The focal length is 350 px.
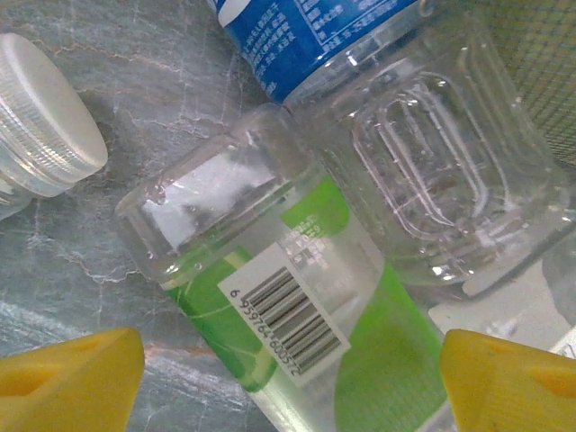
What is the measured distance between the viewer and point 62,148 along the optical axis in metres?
0.087

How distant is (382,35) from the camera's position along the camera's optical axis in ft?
0.269

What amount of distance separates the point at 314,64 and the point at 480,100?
0.046m

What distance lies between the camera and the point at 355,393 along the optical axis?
9.0 centimetres

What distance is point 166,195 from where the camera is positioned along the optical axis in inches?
3.20

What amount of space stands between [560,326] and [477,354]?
0.055 meters

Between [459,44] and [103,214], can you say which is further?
[103,214]

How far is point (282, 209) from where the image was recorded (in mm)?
84

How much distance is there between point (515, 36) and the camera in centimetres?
9.9

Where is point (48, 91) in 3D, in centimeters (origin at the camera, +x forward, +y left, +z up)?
(8.7, 6.1, 3.0)

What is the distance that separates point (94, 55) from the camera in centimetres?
12.4

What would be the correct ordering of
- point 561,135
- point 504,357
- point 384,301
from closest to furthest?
point 504,357
point 384,301
point 561,135

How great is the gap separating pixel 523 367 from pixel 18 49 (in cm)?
13.2

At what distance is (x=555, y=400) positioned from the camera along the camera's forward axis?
0.193 ft

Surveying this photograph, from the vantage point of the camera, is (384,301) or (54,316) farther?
(54,316)

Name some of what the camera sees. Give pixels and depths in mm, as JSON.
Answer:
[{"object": "blue label", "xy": [310, 34], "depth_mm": 84}, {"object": "grey table", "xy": [162, 81], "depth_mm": 129}, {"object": "green label", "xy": [297, 306], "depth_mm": 86}, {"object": "white cap", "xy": [45, 117], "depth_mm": 83}]

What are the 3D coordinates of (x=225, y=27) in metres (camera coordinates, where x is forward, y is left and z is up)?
(0.103, 0.019, 0.055)

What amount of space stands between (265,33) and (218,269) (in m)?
0.061
